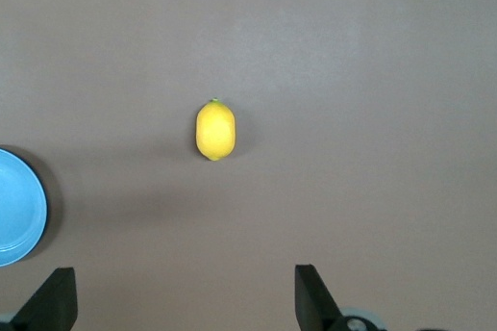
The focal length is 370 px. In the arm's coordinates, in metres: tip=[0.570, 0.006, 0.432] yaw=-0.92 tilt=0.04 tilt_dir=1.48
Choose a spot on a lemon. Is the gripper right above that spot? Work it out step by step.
Lemon: at (215, 133)
Where the gripper would land: (208, 152)
Error right in the image ≈ 0.011 m
Error up in the image ≈ 0.029 m
Image right, in the arm's axes = (cos(yaw), sin(yaw)) = (cos(-0.92), sin(-0.92)) = (0.606, -0.796)
Image up, in the arm's axes = (-sin(yaw), cos(yaw)) = (0.796, 0.606)
Move = error right × image right + error up × image up = 0.011 × (0.606, -0.796) + 0.029 × (0.796, 0.606) = (0.030, 0.009) m
Goal = tip + move = (0.570, 0.006) + (0.030, 0.009) = (0.600, 0.015) m
Length of the move = √(0.030² + 0.009²) = 0.031 m
Lined up (within 0.02 m)? 0.031 ≥ 0.02, so no
